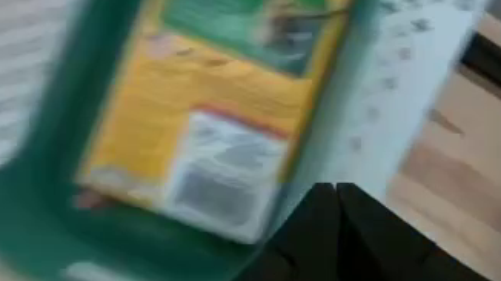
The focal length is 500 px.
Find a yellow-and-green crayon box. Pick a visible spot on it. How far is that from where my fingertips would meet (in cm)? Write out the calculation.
Where the fingertips would meet: pixel (336, 204), depth ≈ 10.9 cm
Yellow-and-green crayon box: pixel (214, 69), depth ≈ 21.7 cm
Ahead = object depth − fingertip depth = 21.7 − 10.9 = 10.8 cm
Right of the fingertips ≈ -4.2 cm
Down from the fingertips ≈ -4.0 cm
Total distance = √(ahead² + right² + down²) = √(10.8² + (-4.2)² + (-4.0)²) = 12.3 cm
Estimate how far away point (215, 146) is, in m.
0.218
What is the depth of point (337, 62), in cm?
22.9
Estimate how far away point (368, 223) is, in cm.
8.3
